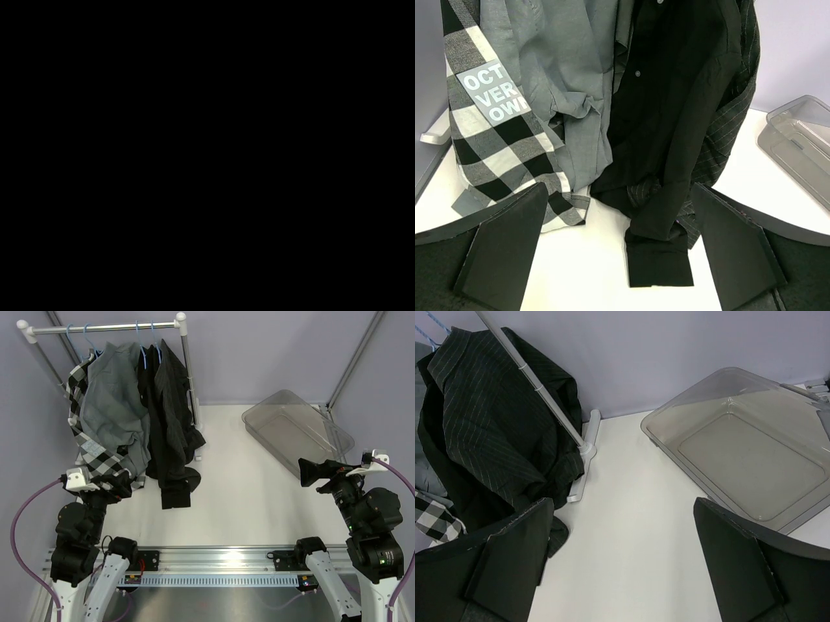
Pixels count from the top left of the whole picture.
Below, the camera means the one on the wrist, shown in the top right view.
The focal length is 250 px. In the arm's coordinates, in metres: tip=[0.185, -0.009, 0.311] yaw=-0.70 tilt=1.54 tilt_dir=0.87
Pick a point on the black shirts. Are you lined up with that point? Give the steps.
Black shirts: at (673, 97)
Where the gripper would land if it went straight down: (574, 292)
Offset right in the picture ≈ 0.084 m
Offset up in the picture ≈ 0.192 m
Picture right, in the arm's axes = (cos(yaw), sin(yaw)) = (cos(-0.70), sin(-0.70)) = (0.765, -0.644)
Picture up, in the arm's axes = (-sin(yaw), cos(yaw)) = (0.644, 0.765)
Move = offset right × picture right + offset up × picture up = 0.084 × (0.765, -0.644) + 0.192 × (0.644, 0.765) = (0.188, 0.093) m
New position = tip + move = (0.185, -0.009) + (0.188, 0.093) = (0.373, 0.084) m
Distance to move = √(0.188² + 0.093²) = 0.210 m
Lined up (within 0.02 m)? 0.210 ≥ 0.02, so no
